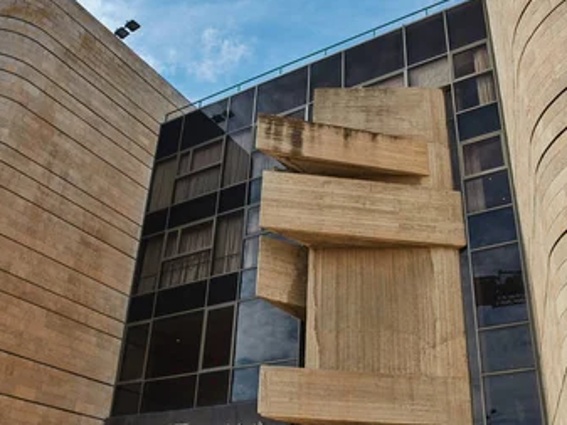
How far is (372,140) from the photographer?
51.6 feet

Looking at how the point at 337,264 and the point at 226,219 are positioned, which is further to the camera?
the point at 226,219

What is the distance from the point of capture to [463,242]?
14669 mm

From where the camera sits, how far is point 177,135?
80.9 feet

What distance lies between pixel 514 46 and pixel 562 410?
6.55 metres

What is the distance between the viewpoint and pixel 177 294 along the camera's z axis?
20.8 metres

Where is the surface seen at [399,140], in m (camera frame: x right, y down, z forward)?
(3.15, -1.94, 15.88)

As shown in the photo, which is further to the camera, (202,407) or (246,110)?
(246,110)

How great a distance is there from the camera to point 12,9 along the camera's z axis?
69.1 feet

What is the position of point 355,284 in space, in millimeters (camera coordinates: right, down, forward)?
(1833, 1826, 14647)

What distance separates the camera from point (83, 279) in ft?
66.9

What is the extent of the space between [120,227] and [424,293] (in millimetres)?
12476

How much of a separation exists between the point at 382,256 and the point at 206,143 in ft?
35.8

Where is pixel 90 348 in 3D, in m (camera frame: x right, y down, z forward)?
(-6.43, 4.57, 19.91)

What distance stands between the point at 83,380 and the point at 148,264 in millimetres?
4837

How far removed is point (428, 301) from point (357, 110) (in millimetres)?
5984

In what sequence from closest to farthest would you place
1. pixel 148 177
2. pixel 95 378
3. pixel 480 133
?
pixel 480 133, pixel 95 378, pixel 148 177

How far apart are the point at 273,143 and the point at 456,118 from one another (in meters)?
5.80

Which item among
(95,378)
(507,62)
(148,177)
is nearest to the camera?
(507,62)

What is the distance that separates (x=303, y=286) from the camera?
15.6 m

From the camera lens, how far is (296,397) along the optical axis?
1266 cm

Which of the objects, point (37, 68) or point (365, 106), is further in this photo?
point (37, 68)

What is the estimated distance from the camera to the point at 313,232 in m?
14.5
